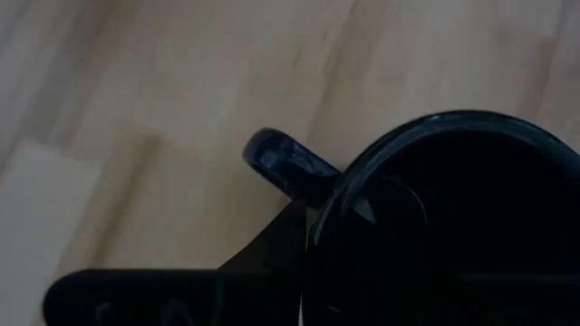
Question: How far is it from the handle at column 289, row 165 over to pixel column 46, row 120, in meters? Leave out the unit.
Answer: 0.134

Question: What distance separates the handle at column 289, row 165 from the camera, in meters? Leave out the unit.
Answer: 0.101

Question: Next: depth of pixel column 555, row 26 minus depth of pixel column 29, row 33. Answer in meters. Leave out the unit.
Answer: 0.053

Question: Range to pixel column 81, row 95, in meters? Leave out the unit.
Answer: 0.151

Question: what is distance between pixel column 81, row 95 and pixel column 555, row 26
Answer in meters. Leave out the unit.
Answer: 0.306

